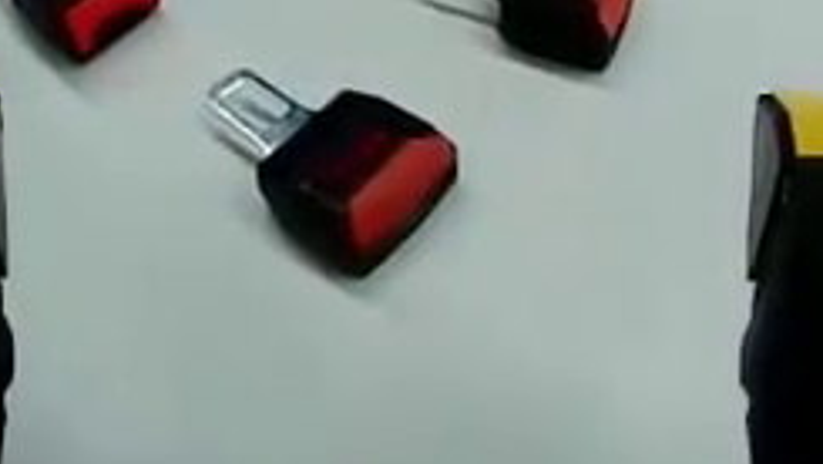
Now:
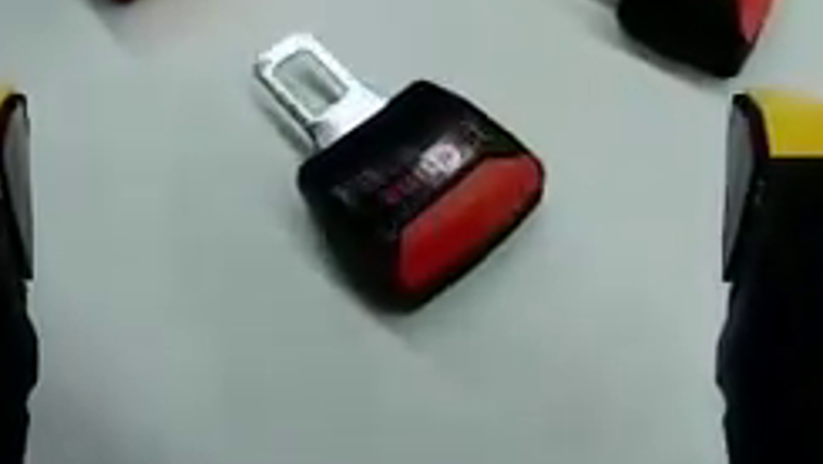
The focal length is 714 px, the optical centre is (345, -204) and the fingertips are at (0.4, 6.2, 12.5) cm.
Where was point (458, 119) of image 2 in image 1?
[384, 114]
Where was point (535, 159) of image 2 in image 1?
[449, 142]
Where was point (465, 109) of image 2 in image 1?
[387, 107]
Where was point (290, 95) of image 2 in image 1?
[238, 120]
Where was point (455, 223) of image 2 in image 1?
[393, 193]
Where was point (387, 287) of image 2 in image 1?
[341, 252]
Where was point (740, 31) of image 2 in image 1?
[604, 34]
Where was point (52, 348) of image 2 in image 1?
[28, 351]
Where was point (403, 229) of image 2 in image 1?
[352, 200]
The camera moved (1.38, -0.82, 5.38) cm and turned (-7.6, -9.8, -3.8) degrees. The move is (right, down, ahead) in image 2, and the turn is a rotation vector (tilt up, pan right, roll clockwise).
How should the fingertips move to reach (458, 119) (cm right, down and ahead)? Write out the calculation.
Match in image 1: (384, 114)
Lens distortion: large, but it mostly cancels out here
Corrected for the turn = (384, 114) rotated by (7.6, 9.8, 3.8) degrees = (486, 17)
Disparity in y = 17 − 119 = -102 px
Pixels from centre = 17 − (-204) = 221 px
Depth = (focal length × move down − pixels from centre × move ahead) ÷ disparity = (714 × (-0.82) − 221 × 5.38) ÷ (-102) = (-585.48 − 1188.98) ÷ (-102) = -1774.46 ÷ (-102) = 17.4 cm
Right of the camera ≈ 3.0 cm
Down from the camera ≈ 8.6 cm
From the fingertips = (right, down, depth) − fingertips = (3.0, 8.6, 17.4) − (0.4, 6.2, 12.5) = (2.6, 2.4, 4.9) cm
Is that point where the fingertips would close? no
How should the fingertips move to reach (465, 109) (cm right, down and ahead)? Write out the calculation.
Match in image 1: (387, 107)
Lens distortion: large, but it mostly cancels out here
Corrected for the turn = (387, 107) rotated by (7.6, 9.8, 3.8) degrees = (490, 11)
Disparity in y = 11 − 109 = -98 px
Pixels from centre = 11 − (-204) = 215 px
Depth = (focal length × move down − pixels from centre × move ahead) ÷ disparity = (714 × (-0.82) − 215 × 5.38) ÷ (-98) = (-585.48 − 1156.7) ÷ (-98) = -1742.18 ÷ (-98) = 17.8 cm
Right of the camera ≈ 3.2 cm
Down from the camera ≈ 8.4 cm
From the fingertips = (right, down, depth) − fingertips = (3.2, 8.4, 17.8) − (0.4, 6.2, 12.5) = (2.8, 2.2, 5.3) cm
Is that point where the fingertips would close? no
